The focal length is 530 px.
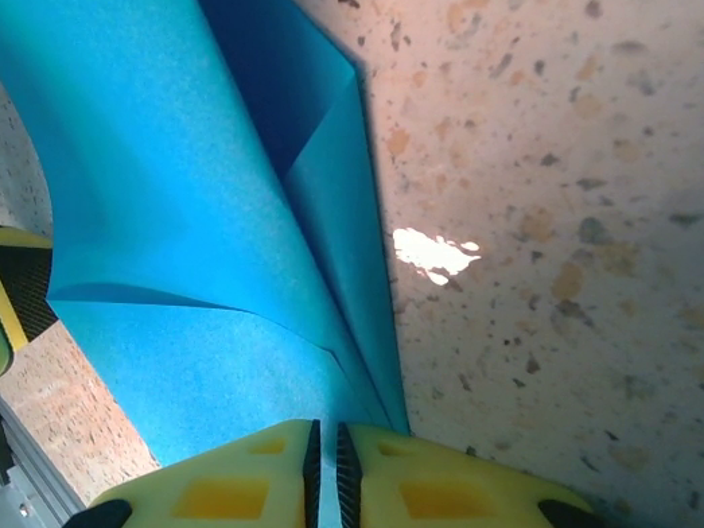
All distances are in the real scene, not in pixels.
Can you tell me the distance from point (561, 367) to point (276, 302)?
0.044 m

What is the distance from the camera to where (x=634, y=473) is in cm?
6.2

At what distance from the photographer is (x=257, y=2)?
7.1 cm

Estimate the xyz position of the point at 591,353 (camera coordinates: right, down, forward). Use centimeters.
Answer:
(2.7, 1.0, 6.0)

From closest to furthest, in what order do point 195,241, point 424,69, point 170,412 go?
point 424,69
point 195,241
point 170,412

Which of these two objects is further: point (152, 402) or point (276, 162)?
point (152, 402)

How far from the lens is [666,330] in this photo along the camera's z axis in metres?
0.054

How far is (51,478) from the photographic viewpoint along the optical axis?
0.951 ft

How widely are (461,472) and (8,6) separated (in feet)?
0.379

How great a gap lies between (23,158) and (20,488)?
0.303 metres

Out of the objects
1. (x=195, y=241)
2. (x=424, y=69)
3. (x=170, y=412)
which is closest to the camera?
(x=424, y=69)

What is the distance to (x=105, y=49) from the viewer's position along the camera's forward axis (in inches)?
3.32

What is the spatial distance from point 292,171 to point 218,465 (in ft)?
0.136

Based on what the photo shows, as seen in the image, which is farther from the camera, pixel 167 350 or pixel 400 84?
pixel 167 350

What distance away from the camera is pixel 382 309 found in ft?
0.253

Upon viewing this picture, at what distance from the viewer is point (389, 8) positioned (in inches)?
2.46

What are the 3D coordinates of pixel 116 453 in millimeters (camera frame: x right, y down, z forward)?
(-87, 70, 192)

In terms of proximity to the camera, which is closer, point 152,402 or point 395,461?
point 395,461

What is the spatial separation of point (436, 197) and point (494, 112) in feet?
0.042

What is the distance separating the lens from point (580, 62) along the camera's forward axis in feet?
0.168

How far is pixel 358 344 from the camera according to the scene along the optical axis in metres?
0.079

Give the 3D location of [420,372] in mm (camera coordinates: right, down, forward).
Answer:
(10, 16, 78)
